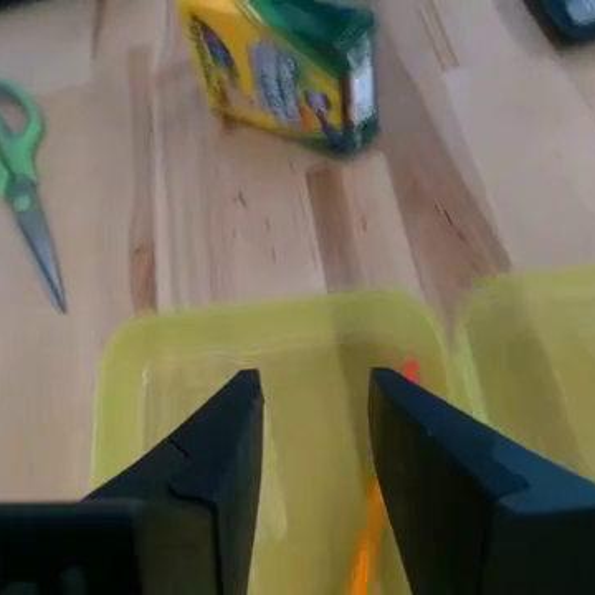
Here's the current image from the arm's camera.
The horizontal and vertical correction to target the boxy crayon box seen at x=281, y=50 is 0.5 centimetres left and 7.7 centimetres up.
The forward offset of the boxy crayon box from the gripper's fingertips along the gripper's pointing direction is 18.4 centimetres.
